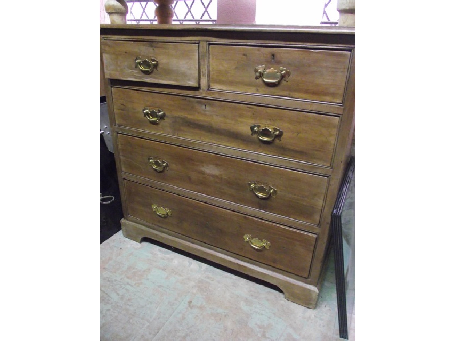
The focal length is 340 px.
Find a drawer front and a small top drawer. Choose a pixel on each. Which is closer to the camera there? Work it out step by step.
Drawer front: at (232, 124), depth ≈ 122.1 cm
Small top drawer: at (277, 80), depth ≈ 108.2 cm
Comparison: 108.2 < 122.1
Answer: small top drawer
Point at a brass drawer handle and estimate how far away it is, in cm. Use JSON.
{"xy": [272, 75], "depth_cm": 108.3}
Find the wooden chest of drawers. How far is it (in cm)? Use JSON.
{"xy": [232, 143], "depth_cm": 124.9}
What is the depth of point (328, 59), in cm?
100.7
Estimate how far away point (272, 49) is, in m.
1.06
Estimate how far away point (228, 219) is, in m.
1.40
